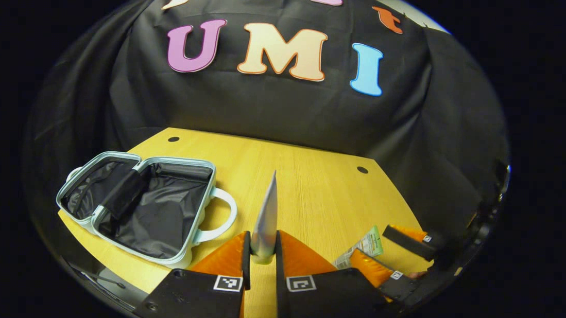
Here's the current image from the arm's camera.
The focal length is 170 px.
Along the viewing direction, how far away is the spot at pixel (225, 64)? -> 20.7 in.
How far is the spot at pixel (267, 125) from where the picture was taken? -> 27.7 in.
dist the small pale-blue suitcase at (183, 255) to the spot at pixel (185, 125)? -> 27.9 in.
